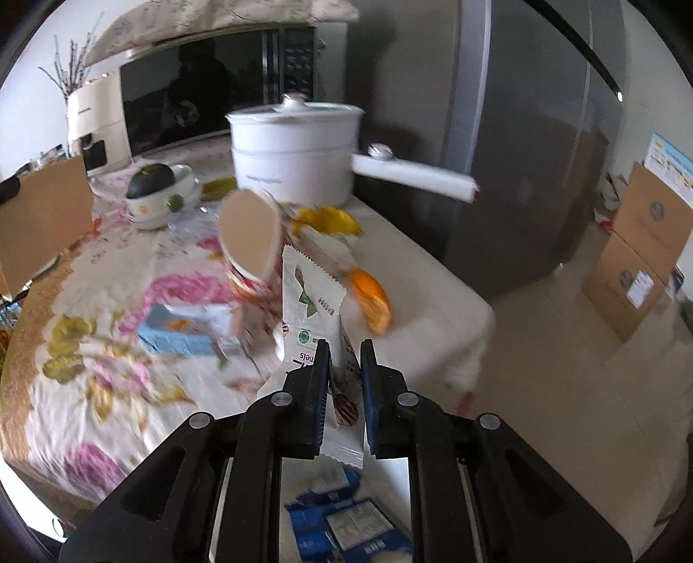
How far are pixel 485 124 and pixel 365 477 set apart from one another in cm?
59.9

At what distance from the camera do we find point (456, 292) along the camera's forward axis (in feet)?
1.02

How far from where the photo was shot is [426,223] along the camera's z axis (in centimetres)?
53.1

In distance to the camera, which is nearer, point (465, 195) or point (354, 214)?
point (465, 195)

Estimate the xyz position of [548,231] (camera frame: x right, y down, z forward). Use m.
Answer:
(0.597, -0.152, 0.613)

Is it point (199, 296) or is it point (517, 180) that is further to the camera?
point (517, 180)

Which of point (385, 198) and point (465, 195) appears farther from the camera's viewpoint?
point (385, 198)

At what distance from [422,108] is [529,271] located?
2.010 feet

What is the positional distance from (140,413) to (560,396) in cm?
82.9

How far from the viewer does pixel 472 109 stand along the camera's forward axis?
32.1 centimetres

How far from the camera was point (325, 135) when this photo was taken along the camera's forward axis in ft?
1.13

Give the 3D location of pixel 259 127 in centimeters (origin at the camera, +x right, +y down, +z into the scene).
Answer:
(-12.3, -21.9, 31.6)

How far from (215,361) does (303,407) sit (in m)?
0.19

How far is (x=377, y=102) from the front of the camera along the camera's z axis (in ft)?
1.87

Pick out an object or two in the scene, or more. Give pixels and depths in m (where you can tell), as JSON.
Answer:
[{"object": "yellow scrap", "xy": [329, 219], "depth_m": 0.383}, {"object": "blue wrapper", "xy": [342, 529]}, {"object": "white snack wrapper", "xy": [312, 303]}, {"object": "small blue box", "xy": [182, 334], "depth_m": 0.209}, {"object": "white electric pot", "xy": [295, 147], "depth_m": 0.339}, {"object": "tipped paper cup", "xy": [251, 238], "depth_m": 0.237}]

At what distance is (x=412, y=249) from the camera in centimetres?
37.8

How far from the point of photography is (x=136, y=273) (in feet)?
1.03

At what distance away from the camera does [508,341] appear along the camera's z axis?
618mm
